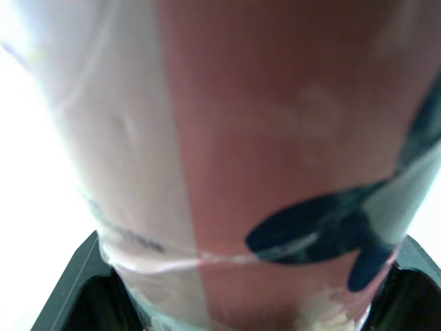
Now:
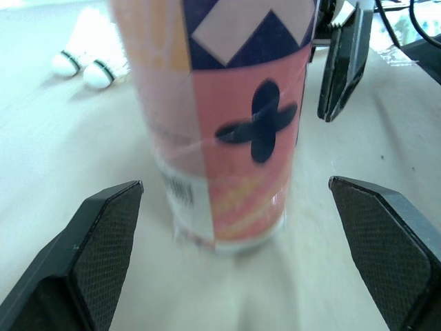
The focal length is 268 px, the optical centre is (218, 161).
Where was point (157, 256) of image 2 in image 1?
out of view
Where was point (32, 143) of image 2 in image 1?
out of view
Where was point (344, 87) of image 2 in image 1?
moved
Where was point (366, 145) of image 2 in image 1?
out of view
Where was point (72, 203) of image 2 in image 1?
out of view
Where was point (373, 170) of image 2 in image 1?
out of view
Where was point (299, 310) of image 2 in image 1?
out of view
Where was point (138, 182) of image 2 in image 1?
moved
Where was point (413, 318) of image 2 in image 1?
on the gripper
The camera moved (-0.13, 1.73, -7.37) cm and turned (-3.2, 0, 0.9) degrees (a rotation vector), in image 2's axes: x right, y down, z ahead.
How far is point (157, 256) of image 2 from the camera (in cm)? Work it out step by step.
Match in image 1: out of view, so can't triangulate
Depth ≈ 12.8 cm
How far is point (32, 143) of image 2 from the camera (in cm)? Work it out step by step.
Match in image 1: out of view, so can't triangulate
Depth ≈ 21.1 cm
